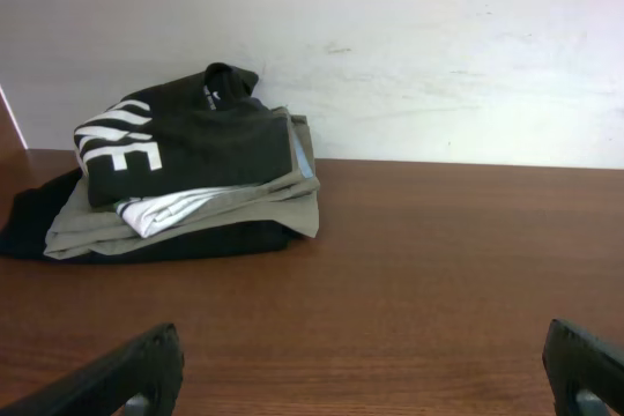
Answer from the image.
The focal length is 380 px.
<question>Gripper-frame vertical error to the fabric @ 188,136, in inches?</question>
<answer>1.6 down</answer>
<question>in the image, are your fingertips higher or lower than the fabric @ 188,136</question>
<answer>lower</answer>
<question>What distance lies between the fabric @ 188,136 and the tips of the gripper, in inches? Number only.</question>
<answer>15.7</answer>
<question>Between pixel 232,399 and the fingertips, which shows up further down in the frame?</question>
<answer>pixel 232,399</answer>
